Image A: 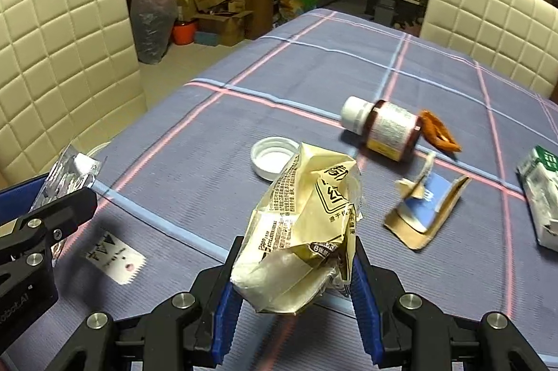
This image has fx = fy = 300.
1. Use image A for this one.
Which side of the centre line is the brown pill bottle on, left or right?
right
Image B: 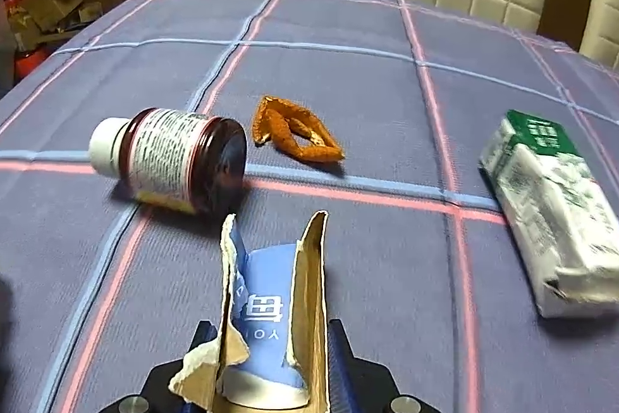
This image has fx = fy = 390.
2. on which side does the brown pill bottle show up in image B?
left
